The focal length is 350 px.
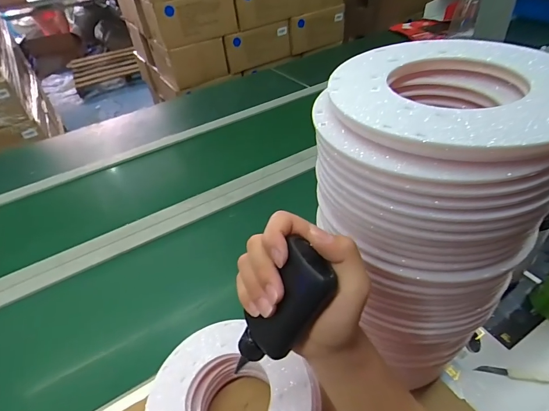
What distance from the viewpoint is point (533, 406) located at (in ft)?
1.437

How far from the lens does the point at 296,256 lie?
25.0 cm

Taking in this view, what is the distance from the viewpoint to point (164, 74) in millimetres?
2109

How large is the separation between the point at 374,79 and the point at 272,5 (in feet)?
6.616

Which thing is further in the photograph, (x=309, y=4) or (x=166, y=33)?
(x=309, y=4)

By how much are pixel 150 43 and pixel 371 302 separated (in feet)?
7.277

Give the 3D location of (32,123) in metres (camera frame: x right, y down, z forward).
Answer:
(-1.303, -0.443, 1.876)

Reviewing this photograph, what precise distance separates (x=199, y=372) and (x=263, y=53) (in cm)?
204.8

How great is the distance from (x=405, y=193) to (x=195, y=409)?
36.8cm

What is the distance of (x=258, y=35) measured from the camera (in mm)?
2065

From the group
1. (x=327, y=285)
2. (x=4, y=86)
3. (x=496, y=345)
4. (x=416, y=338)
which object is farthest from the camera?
(x=4, y=86)

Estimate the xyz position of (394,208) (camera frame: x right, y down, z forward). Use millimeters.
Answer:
(88, 2, 253)

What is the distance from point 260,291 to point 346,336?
0.072 m

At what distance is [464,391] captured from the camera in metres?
0.471

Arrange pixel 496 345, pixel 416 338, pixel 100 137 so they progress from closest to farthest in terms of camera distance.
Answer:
1. pixel 416 338
2. pixel 496 345
3. pixel 100 137

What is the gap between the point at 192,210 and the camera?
0.811 m

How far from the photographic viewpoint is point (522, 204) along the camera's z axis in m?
0.230

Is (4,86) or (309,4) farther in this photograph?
(309,4)

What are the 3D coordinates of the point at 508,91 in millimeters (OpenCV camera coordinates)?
(196, -96, 287)

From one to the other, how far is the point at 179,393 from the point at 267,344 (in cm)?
22.2

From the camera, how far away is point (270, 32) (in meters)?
2.089

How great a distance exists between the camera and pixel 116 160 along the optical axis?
41.61 inches

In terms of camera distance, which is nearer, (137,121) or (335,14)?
(137,121)
